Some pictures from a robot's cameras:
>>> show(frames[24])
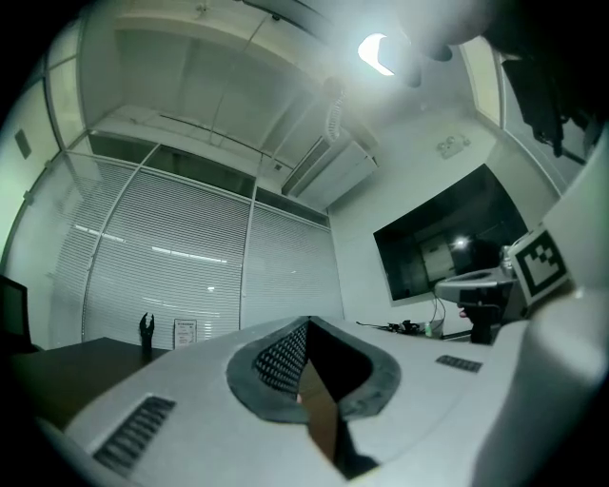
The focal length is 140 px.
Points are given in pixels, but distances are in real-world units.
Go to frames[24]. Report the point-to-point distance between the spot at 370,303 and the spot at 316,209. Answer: Roughly 1.58 metres.
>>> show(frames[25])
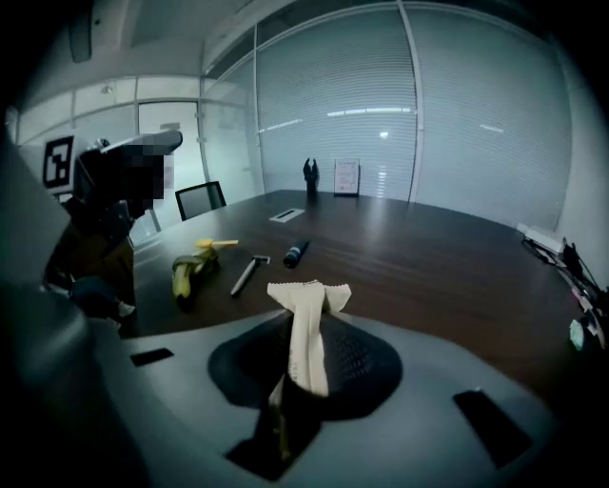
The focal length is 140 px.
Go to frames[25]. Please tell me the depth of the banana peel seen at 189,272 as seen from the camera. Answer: Estimated at 0.25 metres.
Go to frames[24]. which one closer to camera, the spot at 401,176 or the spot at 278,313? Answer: Should be the spot at 278,313.
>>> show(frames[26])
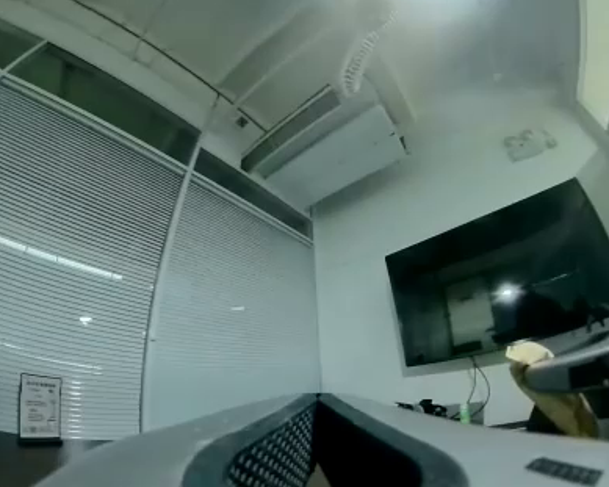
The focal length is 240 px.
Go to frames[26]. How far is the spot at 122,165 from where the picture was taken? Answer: Roughly 1.11 metres.
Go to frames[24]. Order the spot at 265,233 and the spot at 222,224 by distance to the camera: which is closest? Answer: It's the spot at 222,224.
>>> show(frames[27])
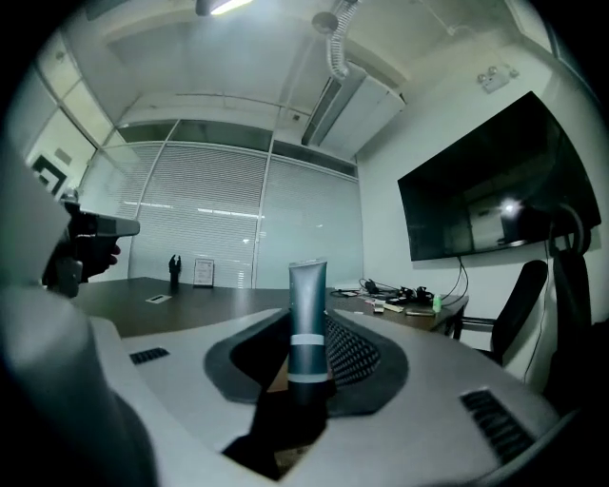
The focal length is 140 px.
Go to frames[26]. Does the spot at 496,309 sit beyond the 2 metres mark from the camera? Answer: No.
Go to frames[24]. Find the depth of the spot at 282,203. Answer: About 1.90 metres.
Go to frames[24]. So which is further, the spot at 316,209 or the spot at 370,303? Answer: That's the spot at 316,209.
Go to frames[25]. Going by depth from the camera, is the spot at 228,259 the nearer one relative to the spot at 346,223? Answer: Yes.
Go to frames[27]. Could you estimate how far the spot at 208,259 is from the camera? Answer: I'd say 1.16 metres.
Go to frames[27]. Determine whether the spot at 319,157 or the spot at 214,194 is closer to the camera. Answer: That's the spot at 214,194.
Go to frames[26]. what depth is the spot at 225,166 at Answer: Looks like 1.77 metres.
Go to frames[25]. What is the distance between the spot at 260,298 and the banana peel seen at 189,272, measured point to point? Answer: My estimate is 0.17 metres.
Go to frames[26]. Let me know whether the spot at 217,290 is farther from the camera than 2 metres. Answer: No.
